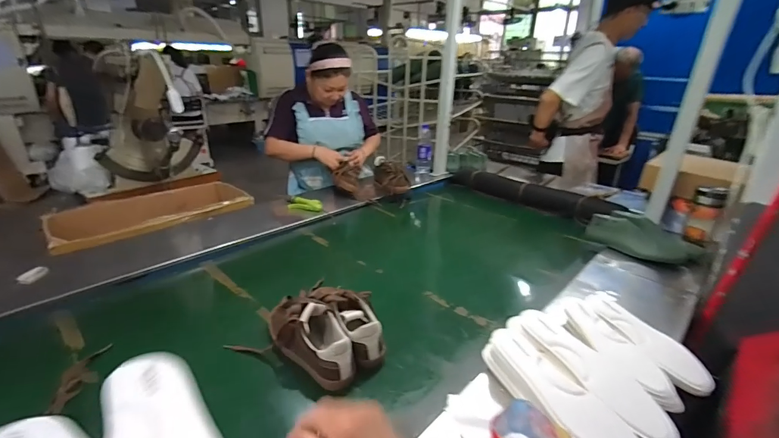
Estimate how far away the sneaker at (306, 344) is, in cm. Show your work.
Edge pixels: (278, 303), (354, 378)
Real size parallel to the image plane ≈ 19.7 cm
Size in the image = sqrt((354 - 278)^2 + (378 - 303)^2) = 107 px
Focal length ≈ 370 px
Depth = focal length * real size / size in the image = 370 * 19.7 / 107 = 68.1 cm
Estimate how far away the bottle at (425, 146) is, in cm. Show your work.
Edge pixels: (426, 124), (423, 173)
Real size parallel to the image plane ≈ 23.4 cm
Size in the image = sqrt((426 - 423)^2 + (173 - 124)^2) = 49 px
Depth = focal length * real size / size in the image = 370 * 23.4 / 49 = 176.7 cm
